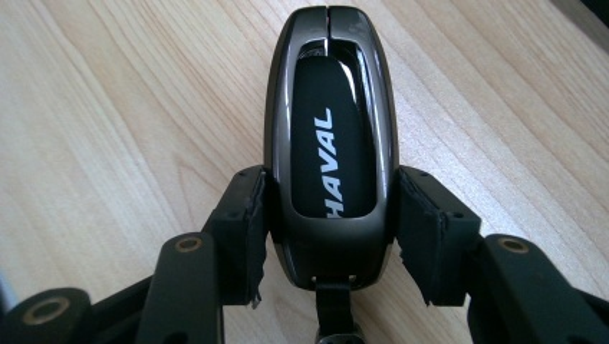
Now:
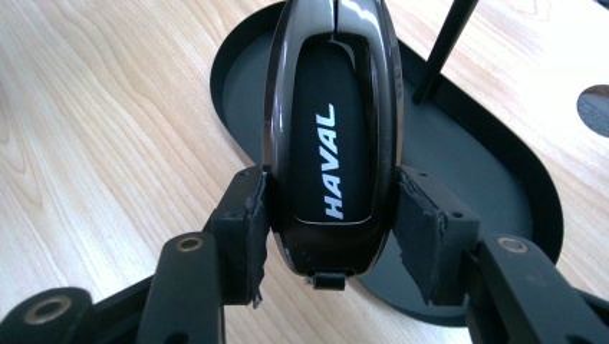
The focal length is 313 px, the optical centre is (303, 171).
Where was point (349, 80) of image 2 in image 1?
moved
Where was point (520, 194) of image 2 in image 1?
out of view
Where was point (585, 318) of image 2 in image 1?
on the gripper
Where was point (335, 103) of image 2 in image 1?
moved
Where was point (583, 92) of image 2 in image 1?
out of view
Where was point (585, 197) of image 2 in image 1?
out of view
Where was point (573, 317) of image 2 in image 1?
on the gripper
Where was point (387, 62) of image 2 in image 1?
moved
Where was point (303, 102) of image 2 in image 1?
moved
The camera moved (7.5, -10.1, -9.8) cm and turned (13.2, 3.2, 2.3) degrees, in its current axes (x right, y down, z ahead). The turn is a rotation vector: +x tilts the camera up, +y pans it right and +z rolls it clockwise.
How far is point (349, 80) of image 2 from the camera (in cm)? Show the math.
Match in image 1: it moved, so can't triangulate
Estimated depth: about 8.8 cm
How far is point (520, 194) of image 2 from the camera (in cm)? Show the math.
Match in image 1: out of view, so can't triangulate
Estimated depth: about 23.6 cm
